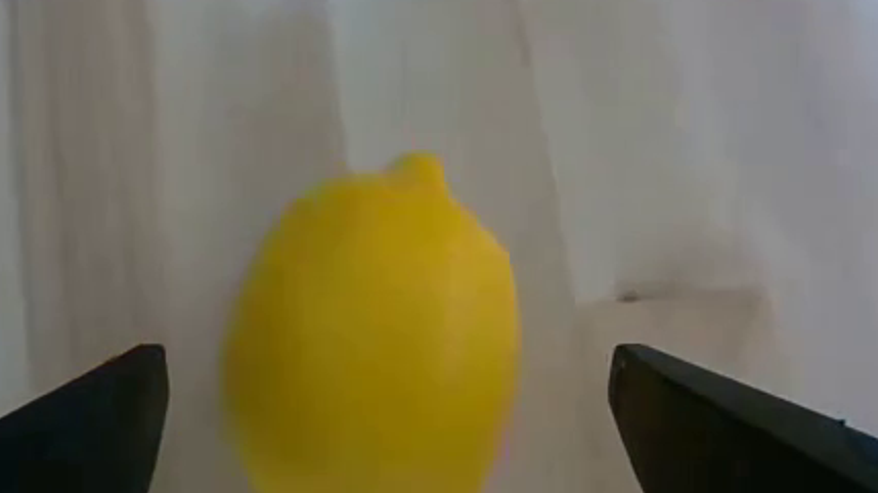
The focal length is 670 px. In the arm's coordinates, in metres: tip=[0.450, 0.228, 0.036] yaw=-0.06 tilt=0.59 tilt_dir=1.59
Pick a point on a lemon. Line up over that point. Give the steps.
Lemon: pixel (373, 354)
Spot straight below the gripper: (406, 381)
Error right in the image ≈ -0.005 m
Error up in the image ≈ 0.003 m
Image right, in the arm's axes = (cos(yaw), sin(yaw)) = (cos(-0.06), sin(-0.06)) = (0.998, -0.060)
Image up, in the arm's axes = (-sin(yaw), cos(yaw)) = (0.060, 0.998)
Move = error right × image right + error up × image up = -0.005 × (0.998, -0.060) + 0.003 × (0.060, 0.998) = (-0.005, 0.003) m
Goal = tip + move = (0.450, 0.228) + (-0.005, 0.003) = (0.445, 0.231) m
Length of the move = √((-0.005)² + 0.003²) = 0.006 m
Lined up to begin with (within 0.02 m)? 0.006 < 0.02, so yes
